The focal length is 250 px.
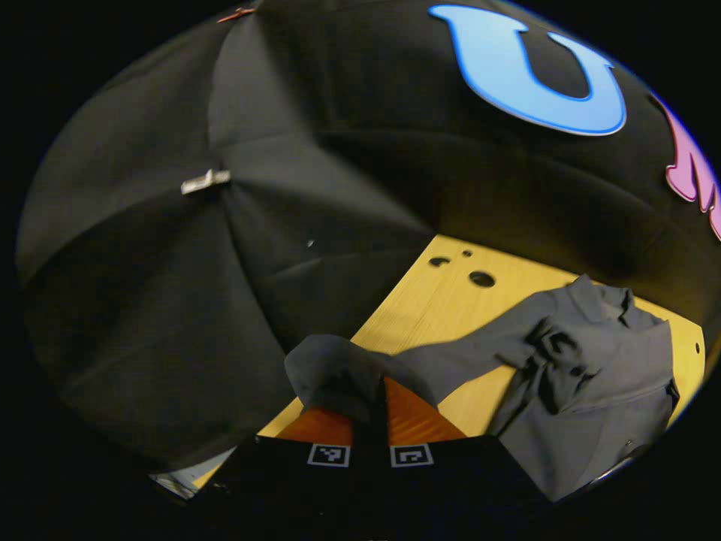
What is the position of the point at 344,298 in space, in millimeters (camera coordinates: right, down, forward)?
(-41, 81, 601)

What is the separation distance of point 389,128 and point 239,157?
294mm

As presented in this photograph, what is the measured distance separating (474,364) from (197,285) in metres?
0.51

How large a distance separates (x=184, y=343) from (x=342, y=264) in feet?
1.40

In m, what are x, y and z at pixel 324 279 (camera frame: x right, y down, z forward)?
(-0.085, 0.023, 0.566)

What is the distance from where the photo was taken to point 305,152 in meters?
0.44

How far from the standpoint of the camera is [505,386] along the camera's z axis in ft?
0.77

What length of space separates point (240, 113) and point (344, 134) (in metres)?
0.23

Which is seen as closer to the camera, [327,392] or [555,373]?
[327,392]

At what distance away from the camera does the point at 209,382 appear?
442 millimetres

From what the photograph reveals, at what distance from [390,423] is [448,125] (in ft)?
1.42

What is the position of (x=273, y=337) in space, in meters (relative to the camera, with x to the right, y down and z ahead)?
(-0.220, 0.188, 0.551)

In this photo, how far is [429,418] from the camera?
93 millimetres

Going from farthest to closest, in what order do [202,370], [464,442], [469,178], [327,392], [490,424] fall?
[202,370], [469,178], [490,424], [327,392], [464,442]

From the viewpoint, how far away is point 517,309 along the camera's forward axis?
1.001 feet

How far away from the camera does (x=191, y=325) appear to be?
406 mm

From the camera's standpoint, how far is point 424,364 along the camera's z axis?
26.6 centimetres

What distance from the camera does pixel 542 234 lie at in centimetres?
36.3

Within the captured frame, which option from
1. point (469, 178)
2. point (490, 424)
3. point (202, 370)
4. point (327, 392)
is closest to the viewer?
point (327, 392)

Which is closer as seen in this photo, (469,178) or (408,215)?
(469,178)

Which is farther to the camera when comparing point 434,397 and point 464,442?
point 434,397

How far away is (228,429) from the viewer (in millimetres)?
472

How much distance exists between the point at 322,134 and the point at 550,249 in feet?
1.77
